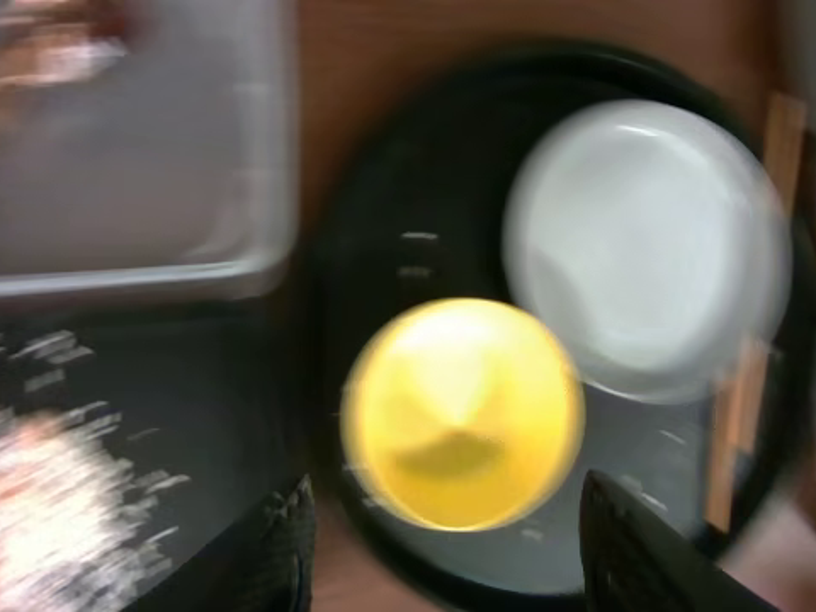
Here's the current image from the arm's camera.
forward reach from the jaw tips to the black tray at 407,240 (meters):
0.239
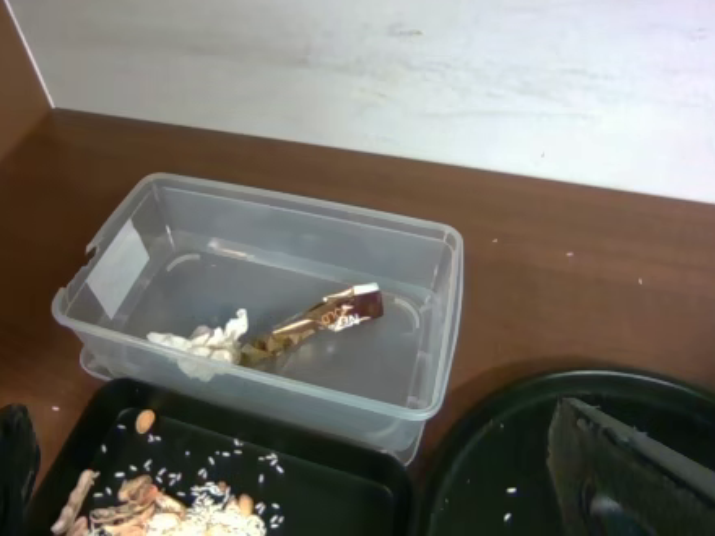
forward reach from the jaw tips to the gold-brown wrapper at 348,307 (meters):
0.352
